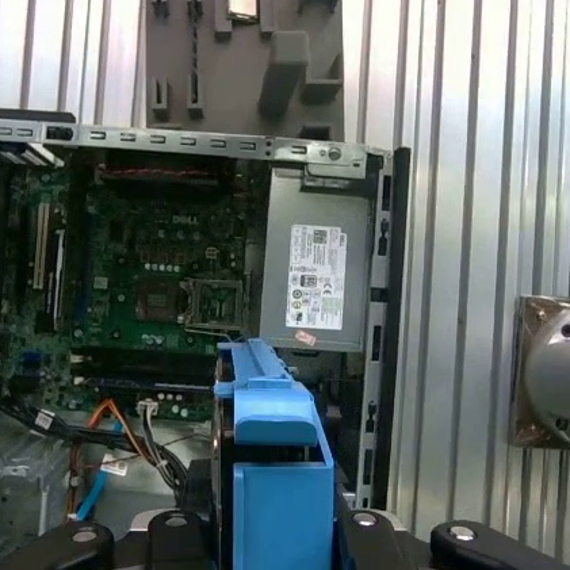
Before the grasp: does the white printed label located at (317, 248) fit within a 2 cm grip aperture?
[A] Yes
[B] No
B
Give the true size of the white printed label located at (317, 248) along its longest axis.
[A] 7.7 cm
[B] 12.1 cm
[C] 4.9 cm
A
